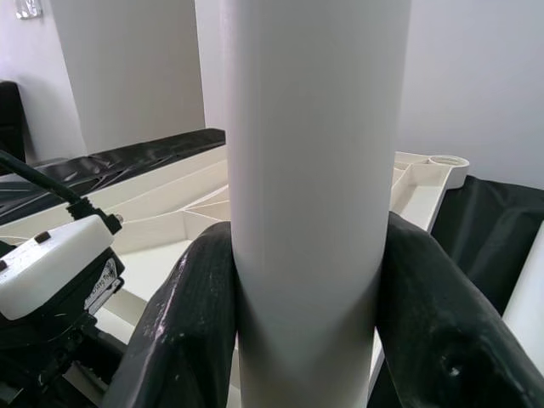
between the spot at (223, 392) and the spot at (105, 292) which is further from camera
the spot at (105, 292)
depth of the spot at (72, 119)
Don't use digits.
thirty-six inches
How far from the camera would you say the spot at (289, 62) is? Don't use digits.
two inches
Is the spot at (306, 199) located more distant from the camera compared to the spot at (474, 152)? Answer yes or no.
no
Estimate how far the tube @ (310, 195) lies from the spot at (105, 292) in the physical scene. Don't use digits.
five inches
